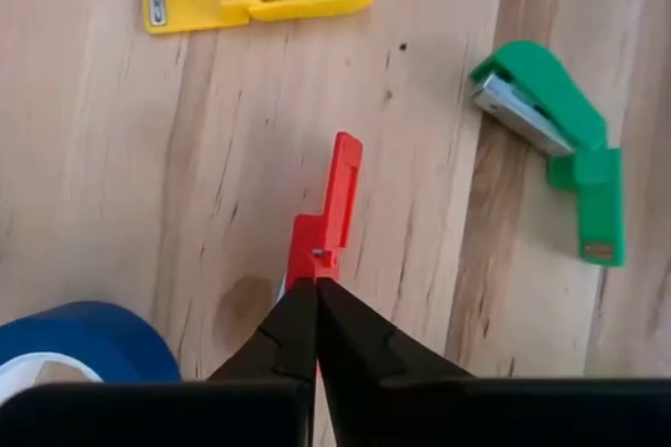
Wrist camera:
- Check whether the green stapler at <553, 118> sits less than 5 cm away from the jaw tips. (yes/no)
= No.
- Relative to the claw's center line in the wrist camera, how far up or down is the small red stapler at <332, 205>, in centimetres? Roughly is fine. Number only. Positive means down.
= -2
